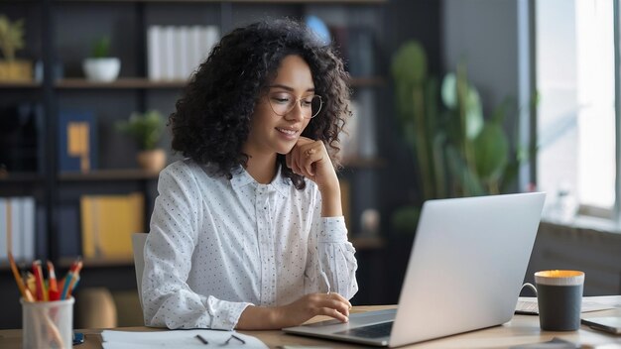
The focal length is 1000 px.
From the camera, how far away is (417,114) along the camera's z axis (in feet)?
15.4

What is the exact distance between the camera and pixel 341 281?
85.2 inches

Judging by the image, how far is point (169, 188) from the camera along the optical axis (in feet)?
7.00

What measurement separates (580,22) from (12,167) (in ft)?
8.68

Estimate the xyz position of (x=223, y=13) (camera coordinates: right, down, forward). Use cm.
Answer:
(-42, -78, 484)

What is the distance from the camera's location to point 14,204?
4.62 meters

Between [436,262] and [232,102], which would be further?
[232,102]

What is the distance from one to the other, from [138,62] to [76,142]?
514 millimetres

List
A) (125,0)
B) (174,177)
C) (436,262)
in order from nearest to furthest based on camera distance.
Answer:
1. (436,262)
2. (174,177)
3. (125,0)

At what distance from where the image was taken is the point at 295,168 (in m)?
2.24

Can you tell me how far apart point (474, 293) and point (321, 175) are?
51 centimetres

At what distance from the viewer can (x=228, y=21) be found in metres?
4.87

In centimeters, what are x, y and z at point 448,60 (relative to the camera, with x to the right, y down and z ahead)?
(69, -56, 497)

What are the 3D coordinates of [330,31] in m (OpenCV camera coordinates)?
(0.10, -0.70, 4.88)

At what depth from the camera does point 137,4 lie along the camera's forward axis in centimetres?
492

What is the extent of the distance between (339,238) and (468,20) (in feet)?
9.61

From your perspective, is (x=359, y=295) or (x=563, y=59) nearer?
(x=563, y=59)

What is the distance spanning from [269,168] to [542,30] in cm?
248

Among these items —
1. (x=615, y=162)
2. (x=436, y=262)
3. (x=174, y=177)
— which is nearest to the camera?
(x=436, y=262)

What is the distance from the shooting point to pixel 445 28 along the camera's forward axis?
5.02 metres

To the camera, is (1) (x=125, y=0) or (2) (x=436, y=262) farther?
(1) (x=125, y=0)

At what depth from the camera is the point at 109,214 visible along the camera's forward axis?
4762mm

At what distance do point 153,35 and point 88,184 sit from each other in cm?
82
